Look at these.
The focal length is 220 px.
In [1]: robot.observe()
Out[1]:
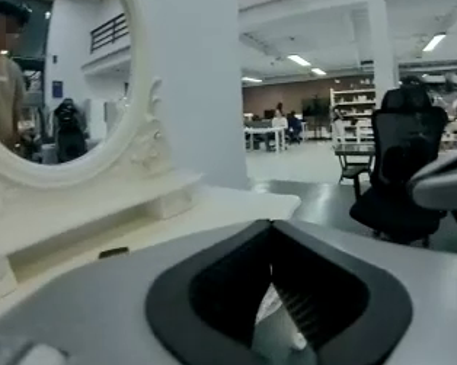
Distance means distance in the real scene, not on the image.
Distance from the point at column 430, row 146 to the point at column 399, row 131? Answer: Approx. 24.4 centimeters
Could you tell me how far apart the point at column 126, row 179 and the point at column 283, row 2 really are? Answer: Approx. 342.4 centimeters
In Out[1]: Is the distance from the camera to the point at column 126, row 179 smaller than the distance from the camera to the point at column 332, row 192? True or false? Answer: True
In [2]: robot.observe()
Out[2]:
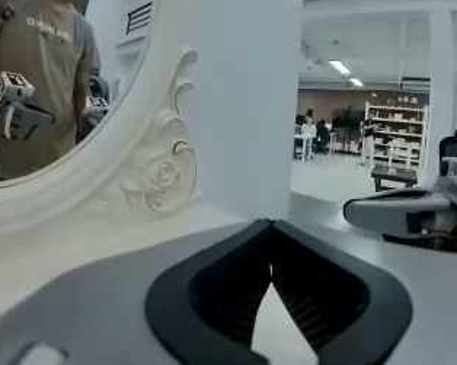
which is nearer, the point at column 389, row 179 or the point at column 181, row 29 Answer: The point at column 181, row 29
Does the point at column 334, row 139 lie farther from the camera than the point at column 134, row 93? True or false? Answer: True
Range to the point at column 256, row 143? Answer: Approx. 68.9 centimeters
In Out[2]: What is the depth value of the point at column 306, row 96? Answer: Approx. 452.2 centimeters
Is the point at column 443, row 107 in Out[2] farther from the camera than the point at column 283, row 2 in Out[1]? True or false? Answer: False
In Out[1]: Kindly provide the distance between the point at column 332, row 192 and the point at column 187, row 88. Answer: Approx. 265.4 centimeters
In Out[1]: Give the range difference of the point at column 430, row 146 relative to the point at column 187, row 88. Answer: Approx. 25.8 centimeters
